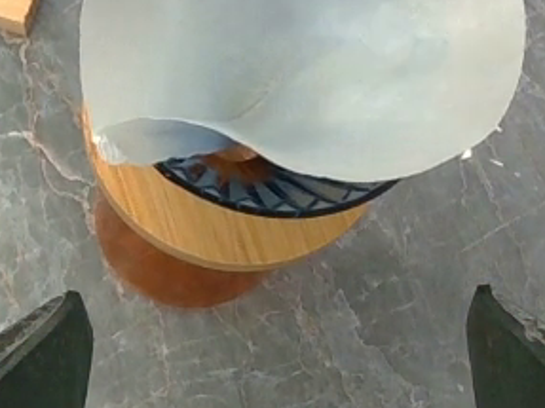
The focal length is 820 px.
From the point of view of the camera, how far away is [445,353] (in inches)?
15.98

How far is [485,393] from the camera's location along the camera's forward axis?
0.14m

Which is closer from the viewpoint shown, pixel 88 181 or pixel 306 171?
pixel 306 171

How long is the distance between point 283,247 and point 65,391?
4.90 inches

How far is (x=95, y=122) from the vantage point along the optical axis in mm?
180

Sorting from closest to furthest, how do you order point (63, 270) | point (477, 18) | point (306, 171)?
point (306, 171) → point (477, 18) → point (63, 270)

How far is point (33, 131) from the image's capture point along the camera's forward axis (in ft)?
1.28

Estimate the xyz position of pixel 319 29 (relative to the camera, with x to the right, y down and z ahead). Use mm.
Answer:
(13, -48, 226)

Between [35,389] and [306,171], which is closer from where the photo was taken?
[35,389]

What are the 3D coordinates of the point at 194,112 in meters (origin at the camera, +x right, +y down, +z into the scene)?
(-0.018, -0.021, 0.191)

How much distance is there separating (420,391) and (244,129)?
0.24 m

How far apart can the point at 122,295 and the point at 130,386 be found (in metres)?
0.04

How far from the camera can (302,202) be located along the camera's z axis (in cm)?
21.0

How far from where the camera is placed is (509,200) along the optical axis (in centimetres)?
43.5

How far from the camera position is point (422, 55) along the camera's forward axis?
0.711 feet

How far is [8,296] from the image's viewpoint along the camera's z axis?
37.0 cm

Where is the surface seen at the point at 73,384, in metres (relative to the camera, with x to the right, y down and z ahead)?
(-0.033, 0.030, 0.136)

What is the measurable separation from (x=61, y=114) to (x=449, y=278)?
20.8 cm

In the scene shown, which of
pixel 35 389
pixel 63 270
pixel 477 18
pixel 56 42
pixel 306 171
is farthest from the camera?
pixel 56 42

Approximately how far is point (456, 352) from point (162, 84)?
271 mm

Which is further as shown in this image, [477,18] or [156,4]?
[477,18]

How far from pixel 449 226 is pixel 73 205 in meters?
0.19

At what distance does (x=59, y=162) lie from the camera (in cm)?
39.0
